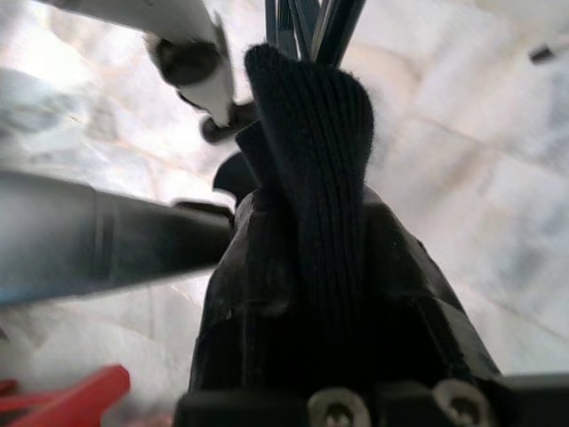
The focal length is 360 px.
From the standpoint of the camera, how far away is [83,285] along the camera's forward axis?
26.2 centimetres

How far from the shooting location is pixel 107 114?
886mm

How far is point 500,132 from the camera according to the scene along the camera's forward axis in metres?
0.725

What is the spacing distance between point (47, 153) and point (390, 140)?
841mm

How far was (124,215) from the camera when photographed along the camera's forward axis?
27.9 centimetres

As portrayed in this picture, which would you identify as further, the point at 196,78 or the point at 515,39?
the point at 515,39

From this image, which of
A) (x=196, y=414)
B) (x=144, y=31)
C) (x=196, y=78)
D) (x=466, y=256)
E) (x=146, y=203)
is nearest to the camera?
(x=196, y=414)

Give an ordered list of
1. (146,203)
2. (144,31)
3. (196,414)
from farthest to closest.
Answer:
(144,31)
(146,203)
(196,414)

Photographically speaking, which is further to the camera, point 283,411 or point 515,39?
point 515,39

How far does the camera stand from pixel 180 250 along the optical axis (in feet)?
1.024

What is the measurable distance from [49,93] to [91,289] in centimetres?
88.1

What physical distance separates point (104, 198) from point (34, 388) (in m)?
0.880

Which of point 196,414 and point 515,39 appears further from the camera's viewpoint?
point 515,39

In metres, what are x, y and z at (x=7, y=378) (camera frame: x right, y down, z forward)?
(-0.684, 0.418, 0.882)

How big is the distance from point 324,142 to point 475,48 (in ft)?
2.812

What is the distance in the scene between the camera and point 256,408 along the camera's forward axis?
56 millimetres

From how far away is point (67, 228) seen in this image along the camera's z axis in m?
0.244

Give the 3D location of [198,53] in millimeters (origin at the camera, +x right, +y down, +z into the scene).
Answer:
(-107, -192, 442)

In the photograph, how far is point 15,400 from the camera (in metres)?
0.767

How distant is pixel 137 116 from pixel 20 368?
0.681 metres

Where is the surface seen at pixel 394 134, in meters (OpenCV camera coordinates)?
(0.231, -0.157, 0.759)

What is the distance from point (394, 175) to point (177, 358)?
0.623 meters

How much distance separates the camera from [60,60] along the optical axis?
933 millimetres
